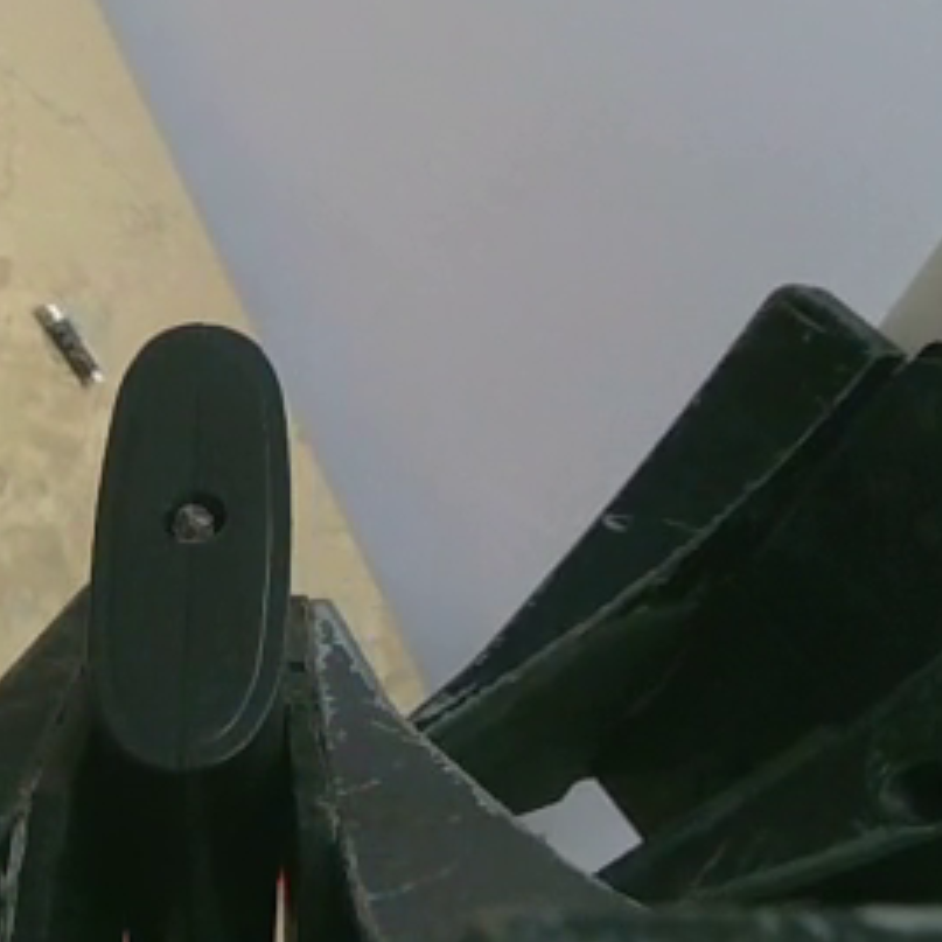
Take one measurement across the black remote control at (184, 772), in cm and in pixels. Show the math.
Real size: about 1.2 cm
Edge pixels: (115, 772), (283, 774)
Apparent size = sqrt((283 - 115)^2 + (774 - 772)^2) = 168 px
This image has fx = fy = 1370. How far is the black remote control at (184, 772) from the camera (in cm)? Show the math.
Distance from the camera = focal length * real size / apparent size = 1370 * 1.2 / 168 = 9.8 cm
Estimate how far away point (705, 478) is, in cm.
21.2
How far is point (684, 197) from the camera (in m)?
0.814
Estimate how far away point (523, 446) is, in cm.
84.9
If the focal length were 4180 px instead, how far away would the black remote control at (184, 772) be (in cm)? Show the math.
Distance from the camera = focal length * real size / apparent size = 4180 * 1.2 / 168 = 29.9 cm
